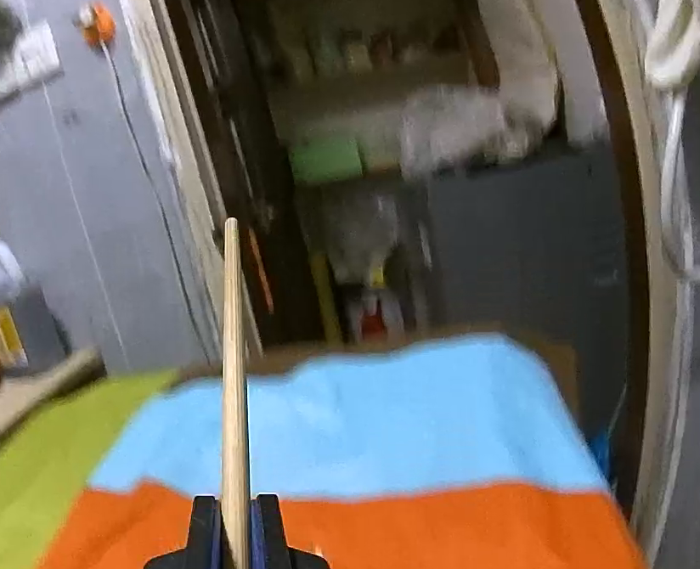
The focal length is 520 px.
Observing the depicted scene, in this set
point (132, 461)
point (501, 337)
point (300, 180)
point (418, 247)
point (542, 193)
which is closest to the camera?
point (132, 461)

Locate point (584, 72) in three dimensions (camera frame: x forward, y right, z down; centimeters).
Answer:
(114.2, 60.7, -54.0)

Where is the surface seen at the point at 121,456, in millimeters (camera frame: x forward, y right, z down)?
(367, -178, 134)

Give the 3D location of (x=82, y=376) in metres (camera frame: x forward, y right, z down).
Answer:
(0.723, -0.410, 0.136)

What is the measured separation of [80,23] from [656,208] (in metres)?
0.903

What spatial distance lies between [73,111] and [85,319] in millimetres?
342

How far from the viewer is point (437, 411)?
0.362 meters

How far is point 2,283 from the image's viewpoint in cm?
67.9

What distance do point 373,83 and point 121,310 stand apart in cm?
148.0

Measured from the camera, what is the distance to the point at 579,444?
0.306 meters

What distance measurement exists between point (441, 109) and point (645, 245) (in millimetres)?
620

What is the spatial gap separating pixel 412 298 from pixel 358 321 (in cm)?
35.6

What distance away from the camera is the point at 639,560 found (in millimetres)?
207

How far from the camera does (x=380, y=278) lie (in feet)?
6.262

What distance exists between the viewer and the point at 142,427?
409 millimetres

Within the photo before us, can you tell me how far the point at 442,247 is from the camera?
108.9cm

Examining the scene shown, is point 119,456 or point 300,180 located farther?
point 300,180

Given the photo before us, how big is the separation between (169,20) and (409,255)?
0.936 metres

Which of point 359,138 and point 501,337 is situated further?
point 359,138

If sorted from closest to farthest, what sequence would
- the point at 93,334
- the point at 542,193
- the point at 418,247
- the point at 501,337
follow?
1. the point at 501,337
2. the point at 93,334
3. the point at 542,193
4. the point at 418,247

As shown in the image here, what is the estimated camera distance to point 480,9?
170.1cm

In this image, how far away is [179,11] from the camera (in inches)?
30.18
